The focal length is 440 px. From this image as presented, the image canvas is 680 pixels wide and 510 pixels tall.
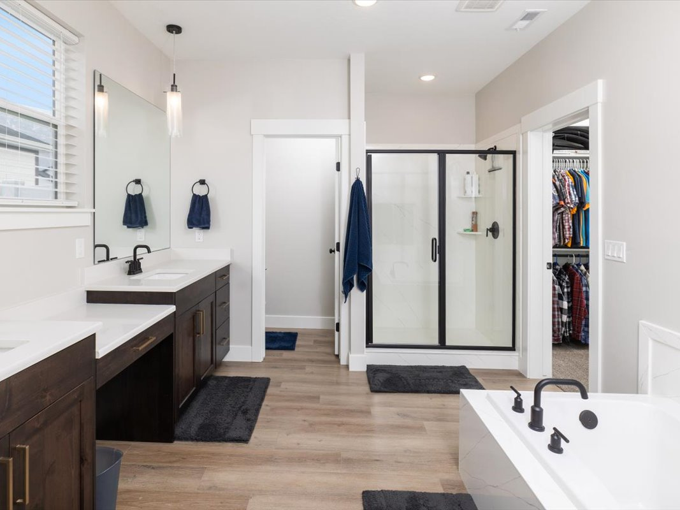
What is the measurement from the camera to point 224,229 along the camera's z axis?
12.6 feet

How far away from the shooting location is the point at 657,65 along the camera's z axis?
214cm

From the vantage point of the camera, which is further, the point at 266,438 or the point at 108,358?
the point at 266,438

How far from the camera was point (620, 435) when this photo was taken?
197 centimetres

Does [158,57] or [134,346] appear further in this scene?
[158,57]

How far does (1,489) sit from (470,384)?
296 cm

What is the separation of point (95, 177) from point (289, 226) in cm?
271

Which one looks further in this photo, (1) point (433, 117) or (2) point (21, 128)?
(1) point (433, 117)

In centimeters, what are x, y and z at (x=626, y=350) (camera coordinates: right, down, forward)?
(155, 52, 241)

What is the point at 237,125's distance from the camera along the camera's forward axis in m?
3.78

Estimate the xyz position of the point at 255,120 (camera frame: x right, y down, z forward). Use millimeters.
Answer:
(-733, -1163, 3771)

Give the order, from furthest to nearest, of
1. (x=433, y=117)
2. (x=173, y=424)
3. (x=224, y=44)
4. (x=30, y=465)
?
(x=433, y=117) → (x=224, y=44) → (x=173, y=424) → (x=30, y=465)

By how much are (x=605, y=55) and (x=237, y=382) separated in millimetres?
3228

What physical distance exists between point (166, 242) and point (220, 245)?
45 centimetres

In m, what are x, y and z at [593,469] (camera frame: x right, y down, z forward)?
(1.09, 0.93, 1.92)

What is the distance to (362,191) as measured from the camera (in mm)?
3631

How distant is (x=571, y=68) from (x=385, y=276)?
2.07 meters

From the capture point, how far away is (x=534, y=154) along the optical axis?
3.47 meters

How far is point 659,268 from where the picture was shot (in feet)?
7.06

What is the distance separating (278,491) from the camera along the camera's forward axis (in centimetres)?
204

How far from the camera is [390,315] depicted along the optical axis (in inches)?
155

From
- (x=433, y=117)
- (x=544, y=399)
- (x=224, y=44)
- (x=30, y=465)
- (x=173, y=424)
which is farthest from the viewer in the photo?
(x=433, y=117)

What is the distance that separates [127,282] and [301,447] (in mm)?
1416
